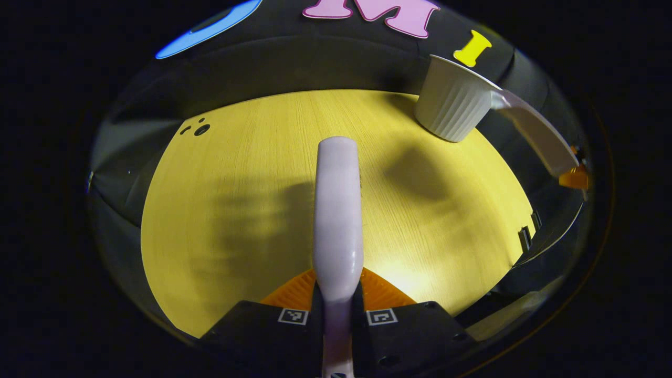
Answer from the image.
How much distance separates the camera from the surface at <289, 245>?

Looking through the camera, the surface at <289, 245> is about 21.1 cm away.

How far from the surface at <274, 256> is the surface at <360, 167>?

Measured point to point, the surface at <360, 167> and the surface at <274, 256> are 20.9 cm apart.

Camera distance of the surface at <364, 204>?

The surface at <364, 204> has a depth from the camera of 25.0 cm.

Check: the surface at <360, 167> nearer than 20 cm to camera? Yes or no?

no

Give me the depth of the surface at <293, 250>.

In this image, the depth of the surface at <293, 250> is roughly 20.8 cm.

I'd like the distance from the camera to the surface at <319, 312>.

From where the picture was taken, the surface at <319, 312> is about 8.0 cm away.

